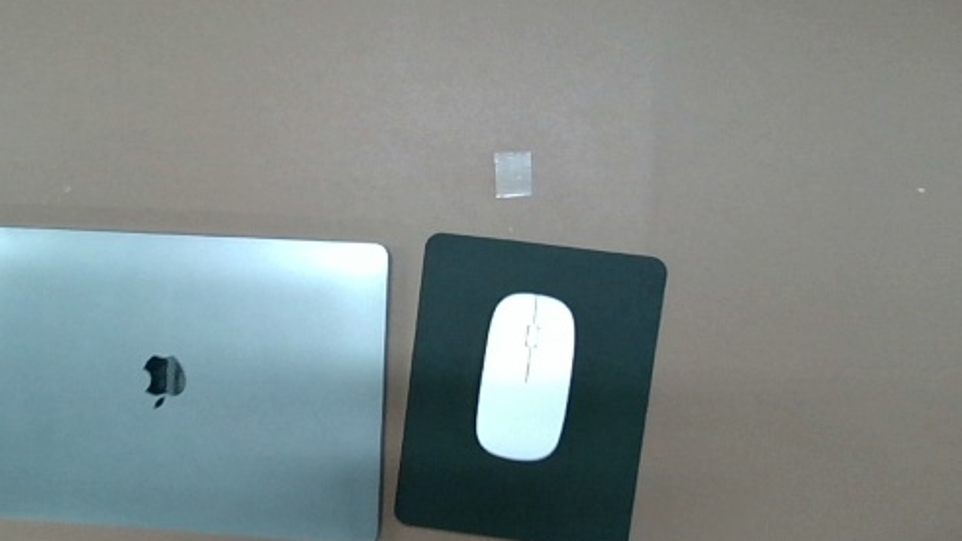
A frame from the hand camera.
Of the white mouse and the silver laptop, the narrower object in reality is the white mouse.
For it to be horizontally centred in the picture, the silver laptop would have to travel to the right.
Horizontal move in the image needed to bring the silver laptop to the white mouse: right.
